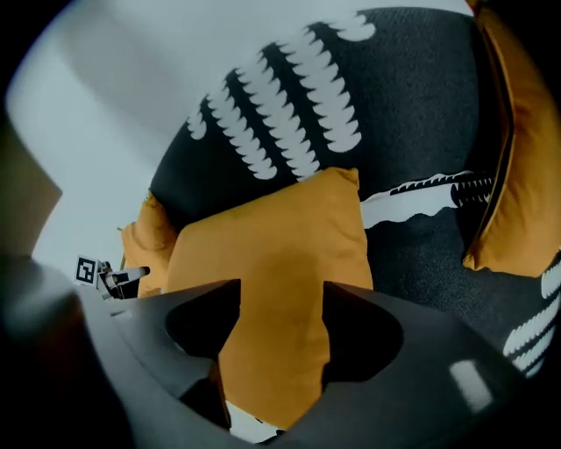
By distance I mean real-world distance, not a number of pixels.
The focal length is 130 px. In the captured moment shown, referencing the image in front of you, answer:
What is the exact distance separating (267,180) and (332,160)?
4.60 inches

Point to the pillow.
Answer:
(273,238)

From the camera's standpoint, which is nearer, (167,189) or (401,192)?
(401,192)

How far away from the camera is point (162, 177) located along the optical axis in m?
0.294

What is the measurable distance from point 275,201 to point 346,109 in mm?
156

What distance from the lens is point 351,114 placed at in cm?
12.7

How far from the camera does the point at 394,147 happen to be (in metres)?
0.139

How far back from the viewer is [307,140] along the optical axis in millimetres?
168

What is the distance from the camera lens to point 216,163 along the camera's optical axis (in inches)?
8.94

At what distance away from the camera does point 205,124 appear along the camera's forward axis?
0.568ft

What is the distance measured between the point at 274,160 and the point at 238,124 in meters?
0.078

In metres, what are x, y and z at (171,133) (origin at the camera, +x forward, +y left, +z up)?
(0.232, 0.270, 0.215)

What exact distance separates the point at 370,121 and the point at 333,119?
4.8cm

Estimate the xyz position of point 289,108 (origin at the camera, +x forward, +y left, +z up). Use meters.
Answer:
(0.139, -0.010, 0.145)

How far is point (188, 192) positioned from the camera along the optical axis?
1.006 ft

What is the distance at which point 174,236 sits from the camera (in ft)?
1.384

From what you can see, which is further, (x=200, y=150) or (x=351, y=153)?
(x=200, y=150)

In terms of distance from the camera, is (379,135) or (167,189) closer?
(379,135)
